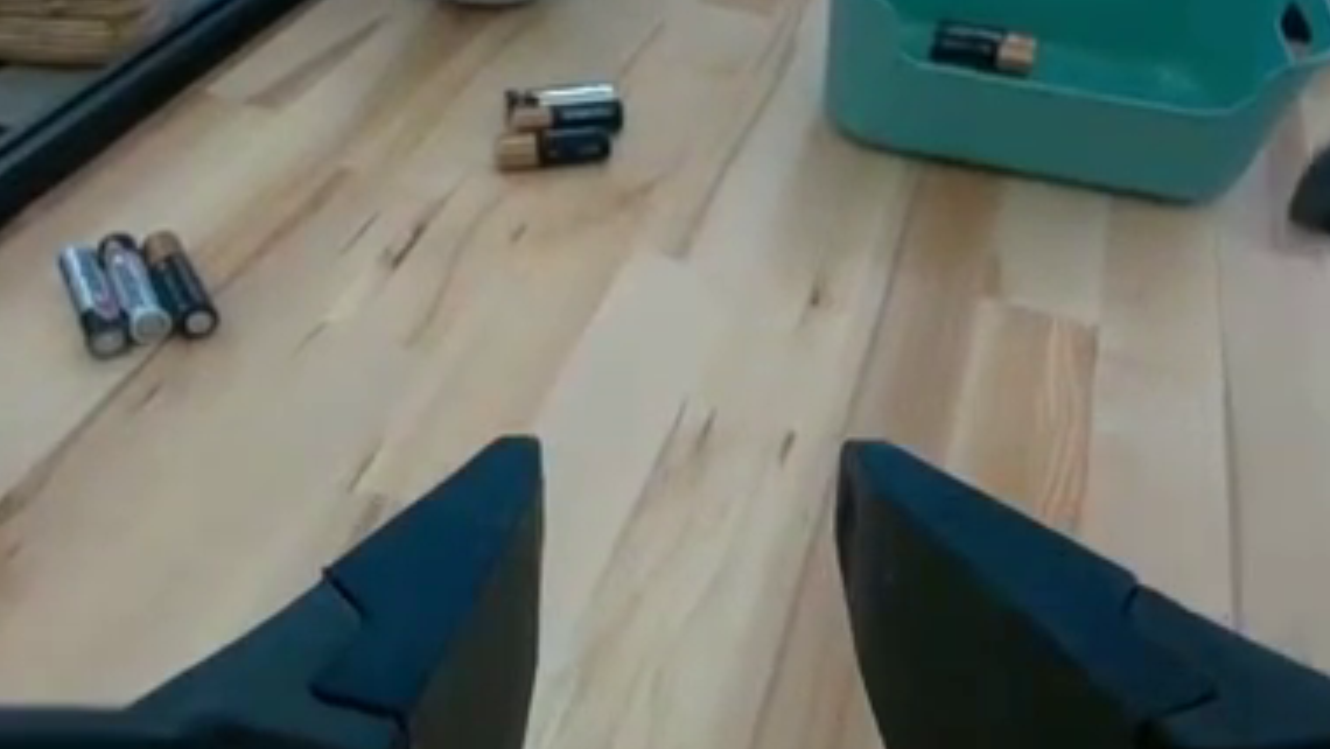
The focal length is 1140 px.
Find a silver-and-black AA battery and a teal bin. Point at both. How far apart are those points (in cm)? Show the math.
Silver-and-black AA battery: at (89, 288), depth ≈ 39.1 cm
Teal bin: at (1170, 8), depth ≈ 55.0 cm
Gap in the image plane ≈ 47.7 cm
Depth gap = 55.0 − 39.1 = 15.9 cm
Total distance = √(gap in the image plane² + depth gap²) = √(47.7² + 15.9²) = 50.3 cm
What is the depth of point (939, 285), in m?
0.44
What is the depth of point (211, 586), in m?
0.32
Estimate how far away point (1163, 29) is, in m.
0.56
